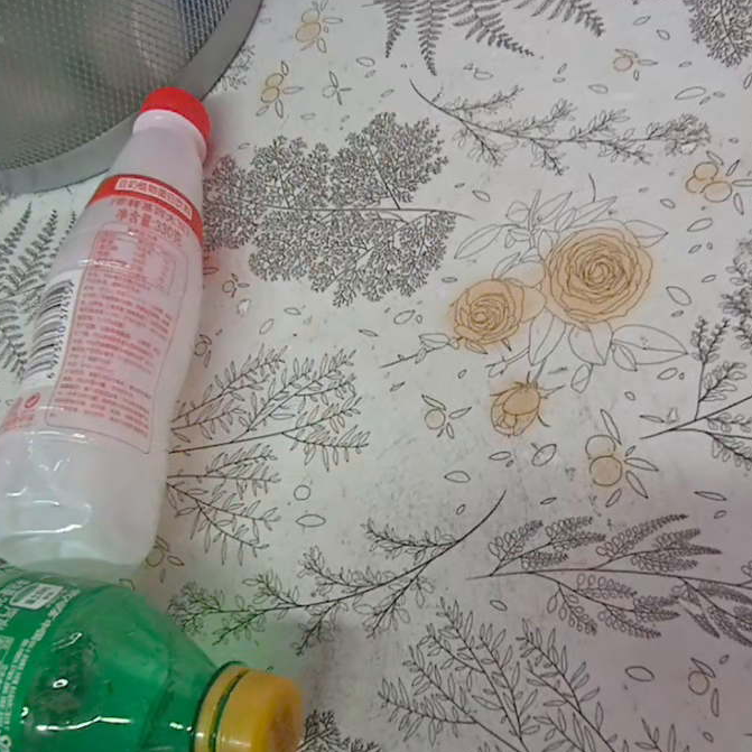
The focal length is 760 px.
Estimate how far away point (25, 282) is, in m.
0.36
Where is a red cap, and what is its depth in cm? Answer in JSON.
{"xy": [166, 99], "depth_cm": 33.1}
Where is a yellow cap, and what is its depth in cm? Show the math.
Location: (248, 734)
Opposite edges: (199, 717), (299, 742)
Size in pixels = √((299 - 199)² + (742 - 717)²) = 103 px
True size ≈ 2.9 cm
Depth = focal length × true size / size in pixels = 760 × 2.9 / 103 = 21.4 cm
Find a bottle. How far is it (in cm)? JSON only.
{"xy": [1, 672], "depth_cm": 21.3}
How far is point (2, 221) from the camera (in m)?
0.38
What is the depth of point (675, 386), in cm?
25.3
